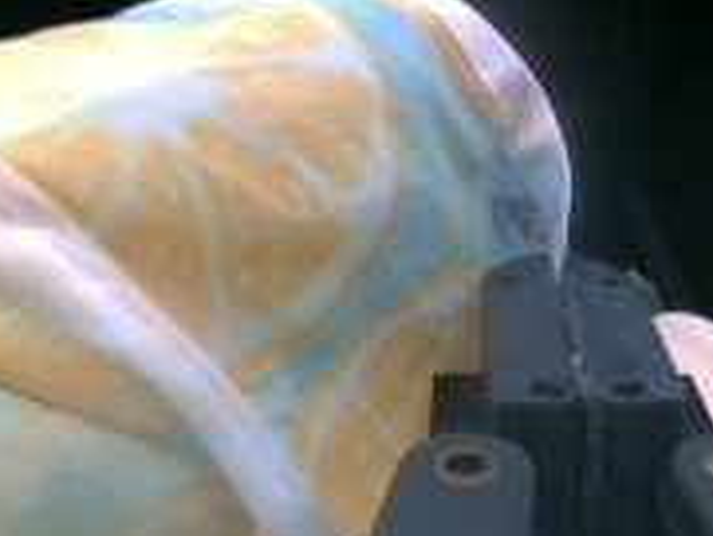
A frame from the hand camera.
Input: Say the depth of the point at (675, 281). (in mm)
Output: 1321
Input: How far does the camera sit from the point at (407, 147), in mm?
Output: 132
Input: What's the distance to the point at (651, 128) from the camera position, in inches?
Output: 51.7
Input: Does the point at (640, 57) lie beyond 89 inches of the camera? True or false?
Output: false
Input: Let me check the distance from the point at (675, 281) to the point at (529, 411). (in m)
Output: 1.335
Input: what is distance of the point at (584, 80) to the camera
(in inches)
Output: 53.4
